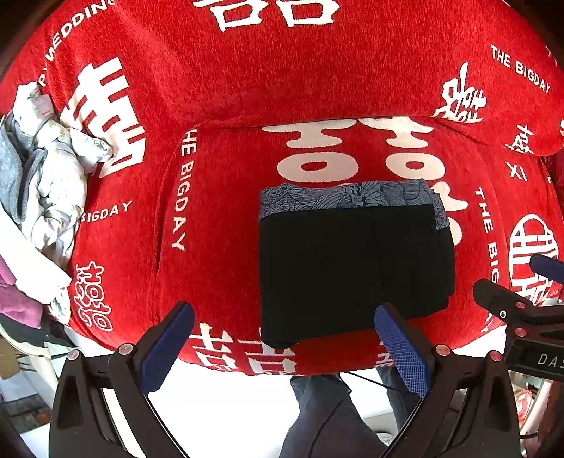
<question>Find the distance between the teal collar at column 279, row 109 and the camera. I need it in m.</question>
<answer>Not in this picture.</answer>
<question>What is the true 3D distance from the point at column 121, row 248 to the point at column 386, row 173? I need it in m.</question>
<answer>0.548 meters.</answer>
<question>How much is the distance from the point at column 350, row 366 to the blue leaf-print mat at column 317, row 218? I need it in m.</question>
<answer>Blue leaf-print mat not visible.</answer>
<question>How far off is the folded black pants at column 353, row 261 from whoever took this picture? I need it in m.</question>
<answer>0.258 meters.</answer>
